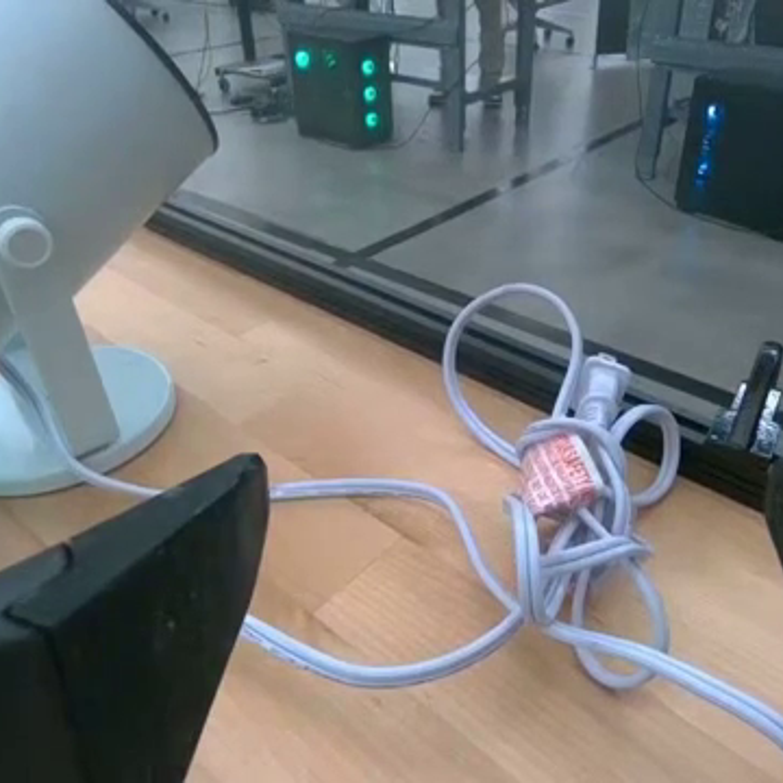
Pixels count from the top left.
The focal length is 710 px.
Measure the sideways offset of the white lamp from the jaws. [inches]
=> left: 6.4
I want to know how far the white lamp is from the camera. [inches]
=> 9.4
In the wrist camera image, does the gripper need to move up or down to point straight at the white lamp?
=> up
